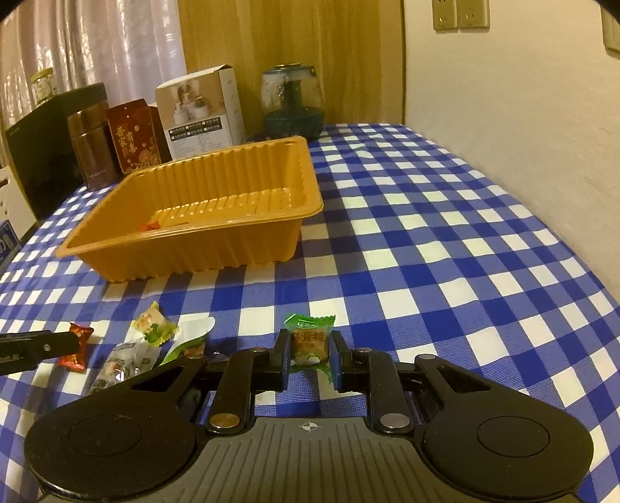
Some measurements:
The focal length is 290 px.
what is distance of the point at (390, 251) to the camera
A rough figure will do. The estimated depth of the point at (390, 251) from the camera is 27 centimeters.
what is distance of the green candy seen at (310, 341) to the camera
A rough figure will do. The estimated depth of the green candy seen at (310, 341) from the camera is 13 centimeters.
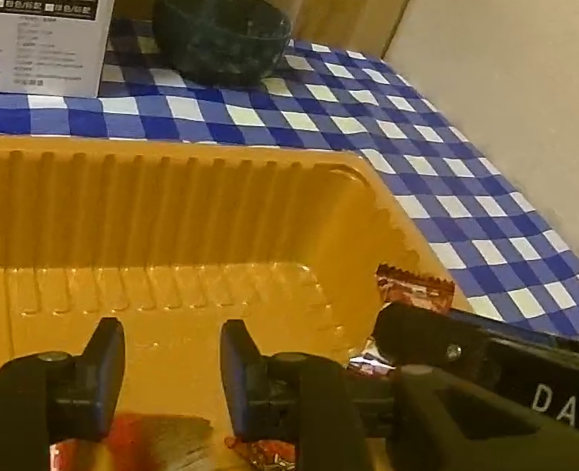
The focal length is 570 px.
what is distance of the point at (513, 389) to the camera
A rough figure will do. The estimated depth of the point at (513, 389) from the camera is 13 centimeters.
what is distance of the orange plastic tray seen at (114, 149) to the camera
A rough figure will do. The estimated depth of the orange plastic tray seen at (114, 149) from the camera is 27 centimeters.
